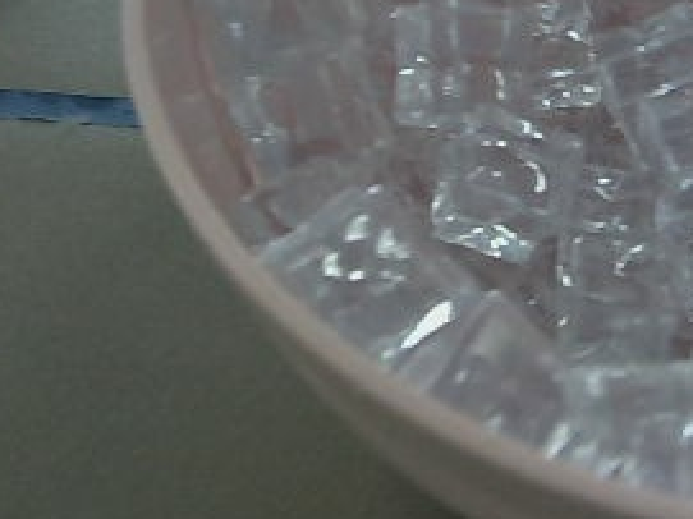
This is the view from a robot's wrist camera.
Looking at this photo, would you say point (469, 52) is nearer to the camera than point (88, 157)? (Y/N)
Y.
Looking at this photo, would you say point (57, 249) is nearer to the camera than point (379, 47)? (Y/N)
N.
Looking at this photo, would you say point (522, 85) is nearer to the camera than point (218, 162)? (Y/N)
N.
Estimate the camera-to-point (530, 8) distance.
23.1 cm.
